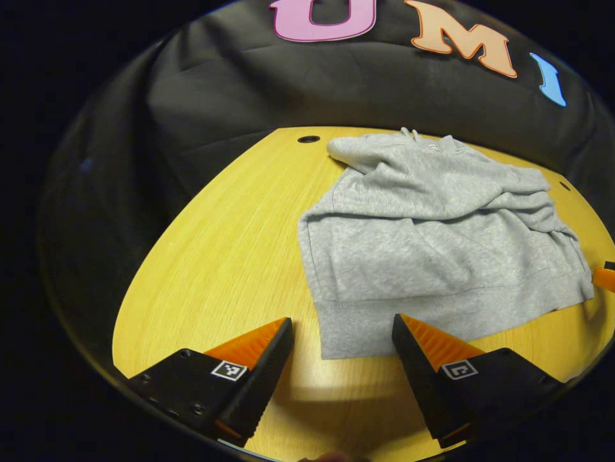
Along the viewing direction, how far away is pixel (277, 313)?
6.2 inches
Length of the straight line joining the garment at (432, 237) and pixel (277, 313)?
6.8 inches
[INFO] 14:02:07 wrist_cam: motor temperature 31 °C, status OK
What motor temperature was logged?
31 °C
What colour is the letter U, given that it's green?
Pink
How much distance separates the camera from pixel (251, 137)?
21.9 inches
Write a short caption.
A robot gripper reaches toward clothing laid on a table.
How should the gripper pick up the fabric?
Pinch a raised fold gently and lift slowly so it doesn't slip or snag.
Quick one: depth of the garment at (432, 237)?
7.2 inches
